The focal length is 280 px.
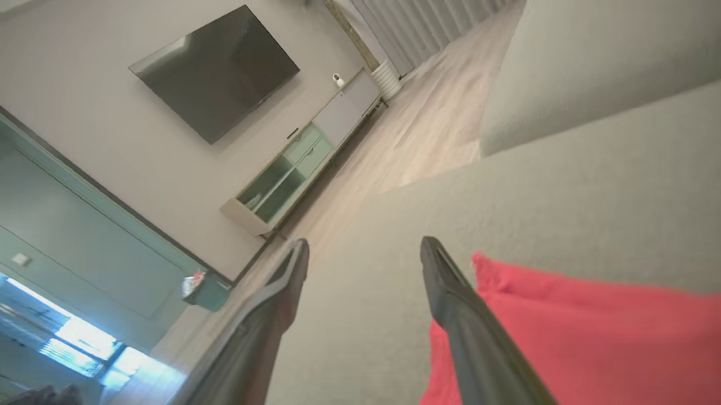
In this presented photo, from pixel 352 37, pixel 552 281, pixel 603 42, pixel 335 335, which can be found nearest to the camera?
pixel 552 281

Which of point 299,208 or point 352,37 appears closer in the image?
point 299,208

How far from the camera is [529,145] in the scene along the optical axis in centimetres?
34.8

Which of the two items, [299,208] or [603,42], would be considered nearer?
[603,42]

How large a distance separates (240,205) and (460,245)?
2072mm

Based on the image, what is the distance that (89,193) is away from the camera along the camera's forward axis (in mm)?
1941

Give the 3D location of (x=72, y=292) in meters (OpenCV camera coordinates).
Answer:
(-2.228, 0.522, 2.052)

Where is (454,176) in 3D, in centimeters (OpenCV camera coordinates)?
(13.8, -7.1, 40.8)

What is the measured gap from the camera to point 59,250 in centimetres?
200.3

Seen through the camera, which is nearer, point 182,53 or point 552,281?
point 552,281

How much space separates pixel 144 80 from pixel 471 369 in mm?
2670

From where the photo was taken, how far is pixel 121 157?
6.192ft

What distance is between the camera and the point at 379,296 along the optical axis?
322mm

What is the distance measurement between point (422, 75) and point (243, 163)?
2153 millimetres

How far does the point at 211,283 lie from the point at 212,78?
1636 mm

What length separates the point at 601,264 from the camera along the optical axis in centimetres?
17.8

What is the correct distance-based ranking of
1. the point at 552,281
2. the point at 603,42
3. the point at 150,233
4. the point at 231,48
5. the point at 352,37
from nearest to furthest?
the point at 552,281, the point at 603,42, the point at 150,233, the point at 231,48, the point at 352,37

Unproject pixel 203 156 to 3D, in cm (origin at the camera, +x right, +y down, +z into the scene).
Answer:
(-125.8, -55.0, 219.6)

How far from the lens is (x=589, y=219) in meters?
0.207

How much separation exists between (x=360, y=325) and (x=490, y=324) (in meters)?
0.259

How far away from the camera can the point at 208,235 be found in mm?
2165

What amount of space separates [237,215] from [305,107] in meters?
1.326

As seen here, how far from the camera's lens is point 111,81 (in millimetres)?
1883
